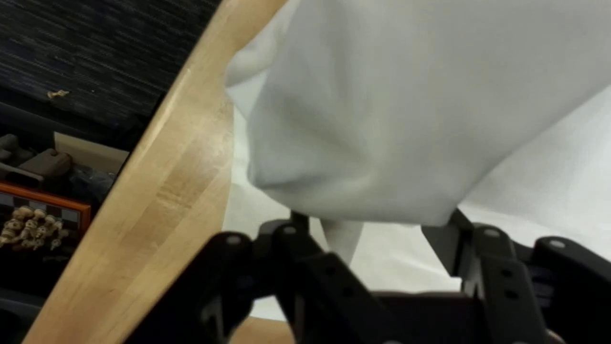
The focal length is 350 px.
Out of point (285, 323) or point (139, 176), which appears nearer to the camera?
point (139, 176)

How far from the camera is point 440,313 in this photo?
0.088m

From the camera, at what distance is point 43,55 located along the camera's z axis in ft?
4.036

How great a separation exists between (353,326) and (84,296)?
0.349 metres

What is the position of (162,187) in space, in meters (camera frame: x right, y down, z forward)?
(-0.101, 0.011, 0.248)

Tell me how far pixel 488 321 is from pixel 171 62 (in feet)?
4.521

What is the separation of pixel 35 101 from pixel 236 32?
1514mm

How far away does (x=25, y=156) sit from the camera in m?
1.179

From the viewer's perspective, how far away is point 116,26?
3.859 feet

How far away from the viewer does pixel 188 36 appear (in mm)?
1212

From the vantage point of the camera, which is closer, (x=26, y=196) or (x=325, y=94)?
(x=325, y=94)

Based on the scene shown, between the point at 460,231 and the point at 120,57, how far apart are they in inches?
54.90

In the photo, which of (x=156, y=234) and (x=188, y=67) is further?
(x=156, y=234)

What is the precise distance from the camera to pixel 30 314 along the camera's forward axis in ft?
2.699

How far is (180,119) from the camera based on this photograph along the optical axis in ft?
0.706

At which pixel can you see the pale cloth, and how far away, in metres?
(382, 119), 0.160 metres

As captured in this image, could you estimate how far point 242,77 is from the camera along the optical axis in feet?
0.609

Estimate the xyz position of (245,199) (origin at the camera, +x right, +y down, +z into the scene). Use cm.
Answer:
(-4.3, 2.0, 25.0)
